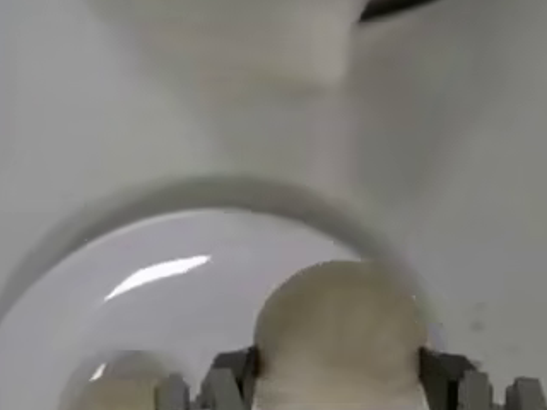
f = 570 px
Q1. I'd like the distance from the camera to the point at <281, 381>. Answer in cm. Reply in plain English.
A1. From the lens, the point at <281, 381> is about 22.1 centimetres away.

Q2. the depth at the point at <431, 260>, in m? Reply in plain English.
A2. From the viewpoint of this photo, the point at <431, 260> is 0.410 metres away.

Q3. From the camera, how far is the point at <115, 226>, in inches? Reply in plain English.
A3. The distance between the lens and the point at <115, 226> is 15.1 inches.

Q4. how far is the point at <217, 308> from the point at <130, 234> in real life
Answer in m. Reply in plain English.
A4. The vector from the point at <130, 234> to the point at <217, 308> has a length of 0.074 metres.

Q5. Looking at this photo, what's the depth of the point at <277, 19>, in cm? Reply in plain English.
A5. The estimated depth of the point at <277, 19> from the camera is 20.8 centimetres.

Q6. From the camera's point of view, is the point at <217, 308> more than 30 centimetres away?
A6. yes

